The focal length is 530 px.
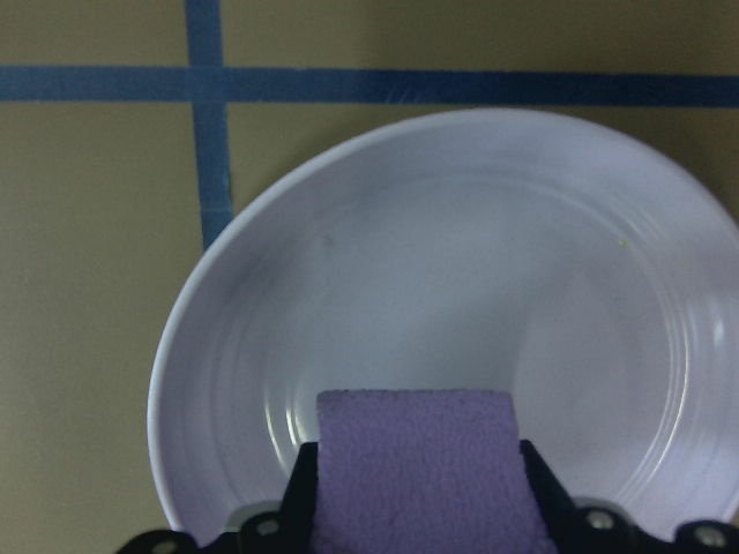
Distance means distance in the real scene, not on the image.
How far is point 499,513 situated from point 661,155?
129 millimetres

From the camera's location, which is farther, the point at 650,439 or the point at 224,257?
the point at 650,439

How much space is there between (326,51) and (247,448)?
132mm

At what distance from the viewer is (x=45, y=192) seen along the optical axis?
6.50 inches

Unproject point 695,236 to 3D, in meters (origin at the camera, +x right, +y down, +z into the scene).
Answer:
(0.099, -0.012, 0.166)

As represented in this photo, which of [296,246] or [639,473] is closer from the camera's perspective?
[296,246]

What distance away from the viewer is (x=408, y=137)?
0.15 meters

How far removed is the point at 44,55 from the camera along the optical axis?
154 millimetres

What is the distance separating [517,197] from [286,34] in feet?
0.28

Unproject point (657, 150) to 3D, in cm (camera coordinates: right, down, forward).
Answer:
(9.3, -4.1, 17.5)

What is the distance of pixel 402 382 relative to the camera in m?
0.19

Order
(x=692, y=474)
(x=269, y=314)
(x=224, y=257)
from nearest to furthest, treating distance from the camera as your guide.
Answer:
1. (x=224, y=257)
2. (x=269, y=314)
3. (x=692, y=474)

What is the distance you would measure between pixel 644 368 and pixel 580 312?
34 mm

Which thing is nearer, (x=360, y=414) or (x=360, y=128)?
(x=360, y=414)

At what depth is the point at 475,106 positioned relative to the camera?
0.17m

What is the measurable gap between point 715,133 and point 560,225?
0.200 feet

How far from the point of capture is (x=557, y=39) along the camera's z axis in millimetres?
163

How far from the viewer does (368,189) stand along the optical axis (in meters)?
0.16

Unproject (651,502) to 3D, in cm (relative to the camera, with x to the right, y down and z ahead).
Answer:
(10.3, 8.5, 19.8)

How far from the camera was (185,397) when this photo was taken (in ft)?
0.55

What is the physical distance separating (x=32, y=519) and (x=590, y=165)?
23.1 centimetres

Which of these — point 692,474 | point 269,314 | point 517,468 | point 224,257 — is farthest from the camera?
point 692,474

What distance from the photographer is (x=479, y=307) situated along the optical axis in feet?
0.59
